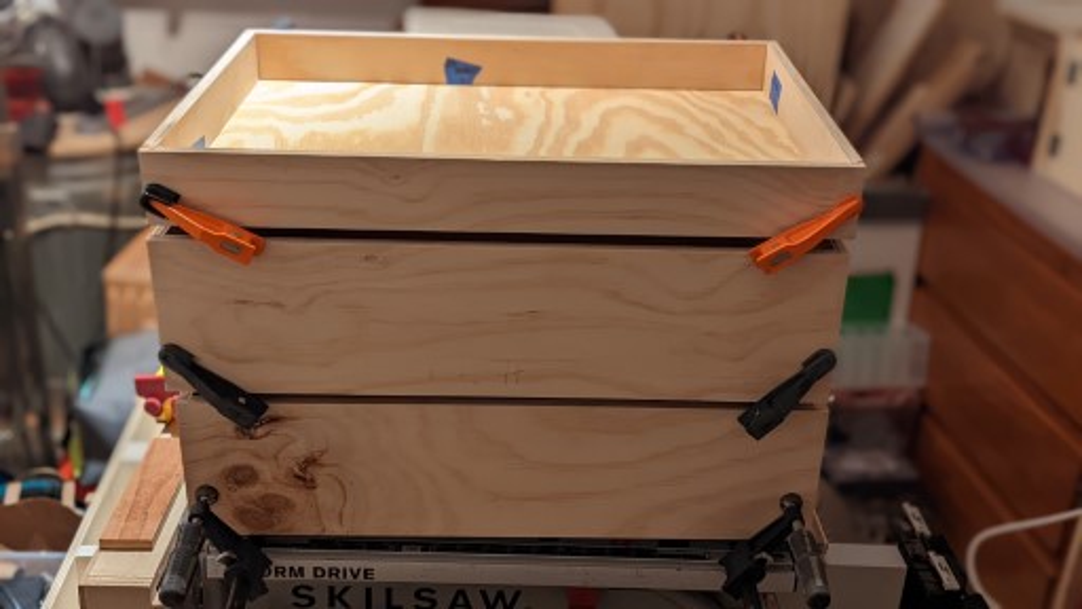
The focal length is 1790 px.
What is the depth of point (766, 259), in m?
1.347
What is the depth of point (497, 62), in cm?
166.5
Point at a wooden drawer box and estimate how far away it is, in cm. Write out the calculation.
Position in the image: (504, 286)
Edge pixels: (155, 280), (840, 286)
Size in the image = √((840 − 155)² + (286 − 280)²) = 685 px
Actual size ≈ 54.0 cm
Distance = focal length × actual size ÷ size in the image = 1790 × 54.0 ÷ 685 = 141.1 cm
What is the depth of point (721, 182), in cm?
133.8
